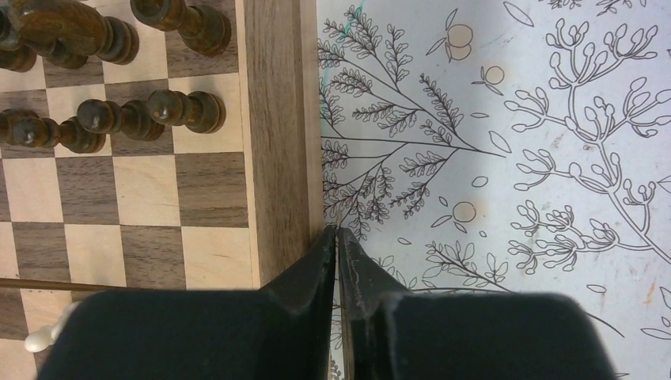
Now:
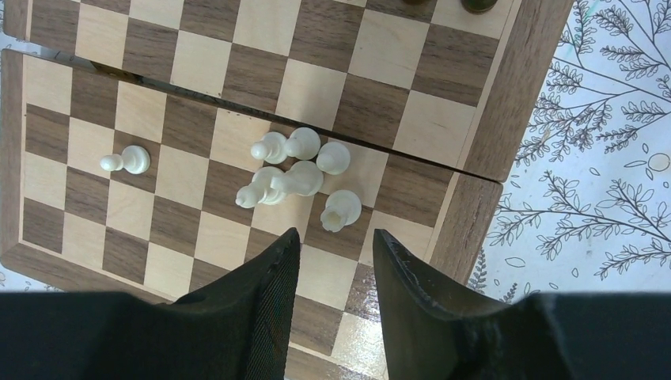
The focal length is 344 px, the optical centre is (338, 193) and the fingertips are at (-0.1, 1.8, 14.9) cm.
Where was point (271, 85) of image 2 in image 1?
[59, 255]
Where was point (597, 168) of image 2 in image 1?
[404, 236]
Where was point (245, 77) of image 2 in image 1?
[34, 253]
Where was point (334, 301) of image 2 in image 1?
out of view
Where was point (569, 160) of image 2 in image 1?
[373, 236]
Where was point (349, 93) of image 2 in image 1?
[128, 244]
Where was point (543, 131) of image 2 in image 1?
[334, 214]
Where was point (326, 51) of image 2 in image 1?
[94, 208]
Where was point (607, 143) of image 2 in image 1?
[402, 208]
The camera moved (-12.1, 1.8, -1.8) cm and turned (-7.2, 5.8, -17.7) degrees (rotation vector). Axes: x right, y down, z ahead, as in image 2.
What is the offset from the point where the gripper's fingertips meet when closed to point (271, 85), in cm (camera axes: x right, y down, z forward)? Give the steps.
Match in image 1: (59, 255)
Lens distortion: small
Corrected for the turn = (59, 255) rotated by (7.2, -5.8, 17.7) degrees = (-4, 114)
Disparity in x = -4 - 271 = -275 px
Pixels from centre = -4 - 338 = -342 px
Depth = (focal length × move right - pixels from centre × move ahead) / disparity = (344 × (-12.1) - (-342) × (-1.8)) / (-275) = (-4162.4 - 615.6) / (-275) = -4778 / (-275) = 17.4 cm
Right of the camera = (x - centre x) × depth / focal length = (271 - 338) × 17.4 / 344 = -3.4 cm
Down from the camera = (y - centre y) × depth / focal length = (85 - 193) × 17.4 / 344 = -5.5 cm
Offset = (right, down, depth) - fingertips = (-3.4, -5.5, 17.4) - (-0.1, 1.8, 14.9) = (-3.3, -7.3, 2.5) cm
Between the fingers? no
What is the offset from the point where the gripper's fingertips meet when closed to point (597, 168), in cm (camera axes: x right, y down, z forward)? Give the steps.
Match in image 1: (404, 236)
Lens distortion: small
Corrected for the turn = (404, 236) rotated by (7.2, -5.8, 17.7) degrees = (359, 205)
Disparity in x = 359 - 597 = -238 px
Pixels from centre = 359 - 338 = 21 px
Depth = (focal length × move right - pixels from centre × move ahead) / disparity = (344 × (-12.1) - 21 × (-1.8)) / (-238) = (-4162.4 - (-37.8)) / (-238) = -4124.6 / (-238) = 17.3 cm
Right of the camera ≈ 13.2 cm
Down from the camera ≈ -1.3 cm
Offset = (right, down, depth) - fingertips = (13.2, -1.3, 17.3) - (-0.1, 1.8, 14.9) = (13.3, -3.1, 2.4) cm
Between the fingers? no
